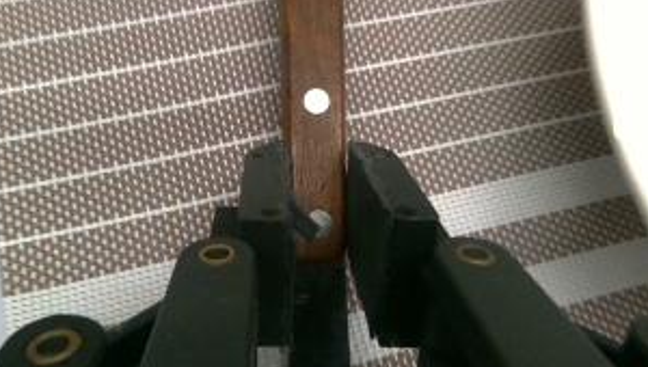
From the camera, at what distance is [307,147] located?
99mm

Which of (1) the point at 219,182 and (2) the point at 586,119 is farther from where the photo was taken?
(2) the point at 586,119

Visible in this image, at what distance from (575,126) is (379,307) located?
0.284 feet

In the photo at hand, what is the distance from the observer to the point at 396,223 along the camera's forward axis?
0.075 m

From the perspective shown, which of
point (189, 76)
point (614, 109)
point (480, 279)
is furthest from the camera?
point (189, 76)

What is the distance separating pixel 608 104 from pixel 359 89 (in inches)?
2.18

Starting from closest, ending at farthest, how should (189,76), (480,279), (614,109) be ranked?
1. (480,279)
2. (614,109)
3. (189,76)

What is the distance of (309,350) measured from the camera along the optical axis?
0.296 feet

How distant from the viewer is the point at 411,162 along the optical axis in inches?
4.86

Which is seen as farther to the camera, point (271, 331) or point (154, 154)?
point (154, 154)

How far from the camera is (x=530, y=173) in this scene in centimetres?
12.8

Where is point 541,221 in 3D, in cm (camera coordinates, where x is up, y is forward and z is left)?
(-1.0, 12.5, -5.4)

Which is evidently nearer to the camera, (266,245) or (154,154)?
(266,245)

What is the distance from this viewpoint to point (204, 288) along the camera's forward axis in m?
0.061

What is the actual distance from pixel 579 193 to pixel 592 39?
4.7cm

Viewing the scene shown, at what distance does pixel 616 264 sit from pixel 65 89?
0.146 metres

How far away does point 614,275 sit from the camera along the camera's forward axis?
0.125m

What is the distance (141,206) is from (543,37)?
11.9cm

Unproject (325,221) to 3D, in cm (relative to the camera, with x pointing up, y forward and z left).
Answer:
(-0.8, 9.7, 0.0)

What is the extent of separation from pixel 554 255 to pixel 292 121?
0.245ft

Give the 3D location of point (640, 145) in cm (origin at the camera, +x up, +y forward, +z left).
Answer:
(0.7, 9.5, -5.9)

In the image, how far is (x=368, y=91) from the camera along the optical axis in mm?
126

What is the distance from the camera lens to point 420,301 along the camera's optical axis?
80 mm
